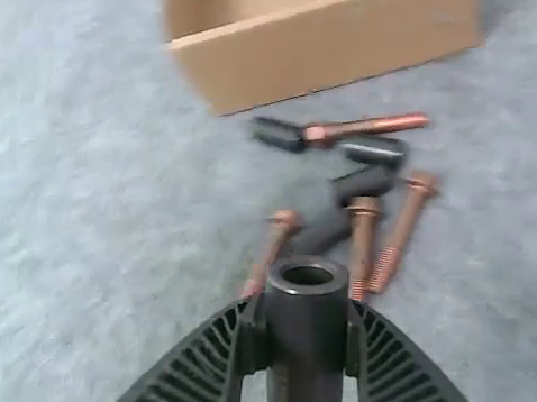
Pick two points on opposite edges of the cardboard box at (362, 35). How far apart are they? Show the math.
Actual size ≈ 19.9 cm
Edges: (169, 35), (480, 35)
Size in pixels = 480 - 169 = 311 px
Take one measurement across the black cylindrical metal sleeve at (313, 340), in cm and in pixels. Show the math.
Actual size ≈ 1.9 cm
Edges: (267, 340), (345, 340)
Size in pixels = 345 - 267 = 78 px
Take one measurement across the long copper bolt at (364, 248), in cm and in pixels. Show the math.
Actual size ≈ 5.5 cm
Edges: (363, 196), (366, 294)
Size in pixels = √((366 - 363)² + (294 - 196)²) = 98 px
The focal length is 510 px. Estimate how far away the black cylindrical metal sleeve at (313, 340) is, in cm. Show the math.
Depth = focal length × actual size / size in pixels = 510 × 1.9 / 78 = 12.4 cm
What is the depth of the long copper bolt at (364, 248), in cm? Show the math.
Depth = focal length × actual size / size in pixels = 510 × 5.5 / 98 = 28.6 cm
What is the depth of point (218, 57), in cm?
30.8
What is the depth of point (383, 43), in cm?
31.7
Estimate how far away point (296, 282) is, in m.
0.134
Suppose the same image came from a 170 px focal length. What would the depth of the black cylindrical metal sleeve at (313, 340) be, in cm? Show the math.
Depth = focal length × actual size / size in pixels = 170 × 1.9 / 78 = 4.1 cm
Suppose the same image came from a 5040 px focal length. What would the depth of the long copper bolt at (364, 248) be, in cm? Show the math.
Depth = focal length × actual size / size in pixels = 5040 × 5.5 / 98 = 282.9 cm
